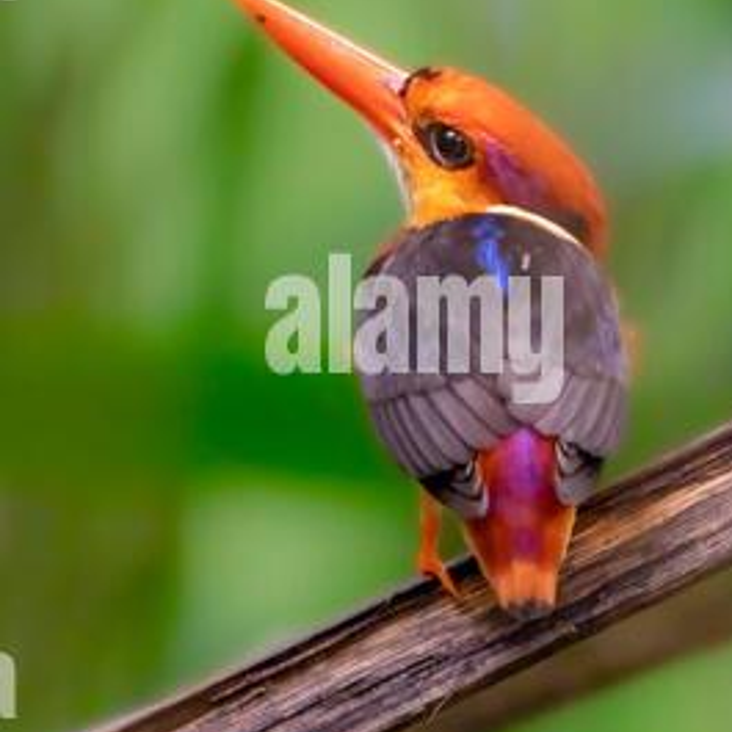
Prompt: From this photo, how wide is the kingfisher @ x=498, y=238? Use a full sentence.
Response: The span of the kingfisher @ x=498, y=238 from edge to edge is 4.0 cm.

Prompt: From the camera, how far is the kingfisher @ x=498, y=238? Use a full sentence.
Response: The photo places the kingfisher @ x=498, y=238 at a depth of 47.6 cm.

